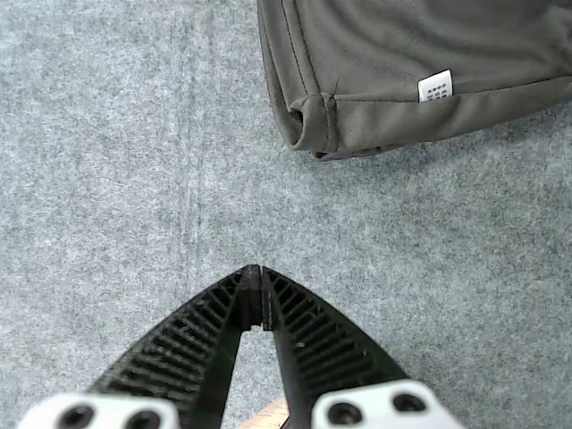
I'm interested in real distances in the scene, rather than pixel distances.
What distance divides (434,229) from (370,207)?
3.4 centimetres

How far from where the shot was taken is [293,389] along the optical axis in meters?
0.086

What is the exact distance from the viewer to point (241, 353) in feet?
0.723

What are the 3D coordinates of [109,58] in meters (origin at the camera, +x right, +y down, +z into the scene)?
(-0.095, -0.087, 0.232)

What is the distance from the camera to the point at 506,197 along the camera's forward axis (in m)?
0.202

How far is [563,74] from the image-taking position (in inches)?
7.56

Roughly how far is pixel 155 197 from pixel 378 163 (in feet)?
0.406

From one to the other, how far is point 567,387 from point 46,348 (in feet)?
0.924

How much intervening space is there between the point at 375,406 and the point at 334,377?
0.013 meters

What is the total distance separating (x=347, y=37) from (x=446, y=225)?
110 mm

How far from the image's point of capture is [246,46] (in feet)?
0.724

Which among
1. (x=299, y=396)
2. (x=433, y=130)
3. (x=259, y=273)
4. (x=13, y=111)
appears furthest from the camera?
(x=13, y=111)

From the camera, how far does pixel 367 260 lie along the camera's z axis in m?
0.212

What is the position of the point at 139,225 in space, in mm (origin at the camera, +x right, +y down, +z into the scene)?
(-77, 8, 230)

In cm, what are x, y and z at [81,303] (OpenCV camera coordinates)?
(-11.2, 5.4, 23.6)

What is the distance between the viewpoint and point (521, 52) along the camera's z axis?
195 mm

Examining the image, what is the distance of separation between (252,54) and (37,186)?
146 mm

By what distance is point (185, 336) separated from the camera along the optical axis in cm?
9.6

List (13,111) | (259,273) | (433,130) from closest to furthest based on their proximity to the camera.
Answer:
1. (259,273)
2. (433,130)
3. (13,111)

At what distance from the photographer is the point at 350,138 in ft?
0.655

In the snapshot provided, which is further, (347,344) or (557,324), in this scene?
(557,324)

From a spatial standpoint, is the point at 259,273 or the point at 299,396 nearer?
the point at 299,396
